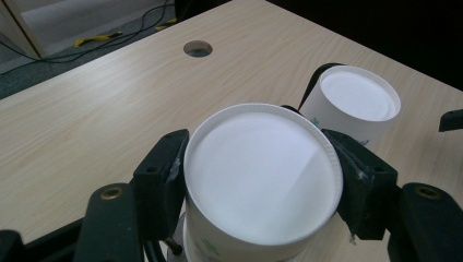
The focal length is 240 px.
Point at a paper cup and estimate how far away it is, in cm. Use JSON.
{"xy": [351, 106], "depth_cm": 14.9}
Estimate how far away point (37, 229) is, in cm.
21.5
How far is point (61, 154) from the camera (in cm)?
26.3
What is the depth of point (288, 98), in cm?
35.2
